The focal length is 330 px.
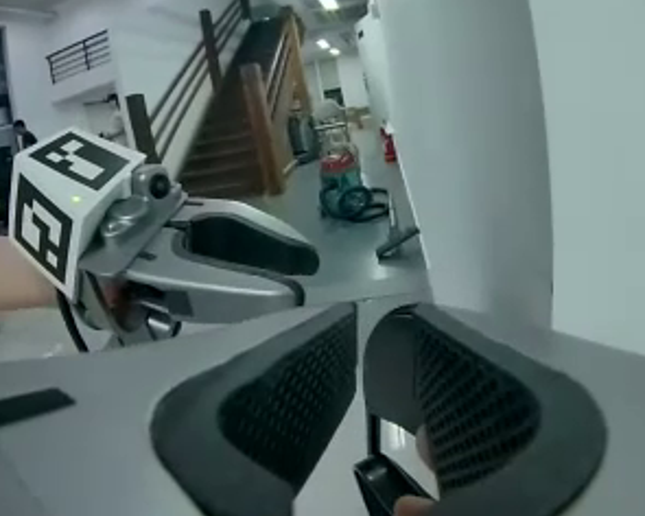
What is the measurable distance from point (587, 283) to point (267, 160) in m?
3.198

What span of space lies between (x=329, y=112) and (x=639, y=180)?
4.636m

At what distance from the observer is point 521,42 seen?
0.141 m

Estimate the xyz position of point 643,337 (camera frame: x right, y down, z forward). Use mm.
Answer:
(239, 84, 196)

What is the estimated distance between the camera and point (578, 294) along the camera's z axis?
7.44 inches

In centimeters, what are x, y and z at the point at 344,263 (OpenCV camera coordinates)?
(11.6, 3.2, 183.7)

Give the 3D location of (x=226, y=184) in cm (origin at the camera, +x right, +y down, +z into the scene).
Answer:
(-106.4, -75.3, 358.7)

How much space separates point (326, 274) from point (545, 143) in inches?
64.46

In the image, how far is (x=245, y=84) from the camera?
2.788 m

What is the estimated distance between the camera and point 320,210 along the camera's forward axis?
2556mm

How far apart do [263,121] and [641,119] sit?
3.158 metres

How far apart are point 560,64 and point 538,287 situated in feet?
0.529

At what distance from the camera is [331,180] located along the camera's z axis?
91.46 inches

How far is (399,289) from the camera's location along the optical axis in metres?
1.492

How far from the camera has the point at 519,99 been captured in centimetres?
17.2

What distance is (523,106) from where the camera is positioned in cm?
16.9

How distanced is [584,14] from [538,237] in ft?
0.483

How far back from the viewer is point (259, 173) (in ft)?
11.504
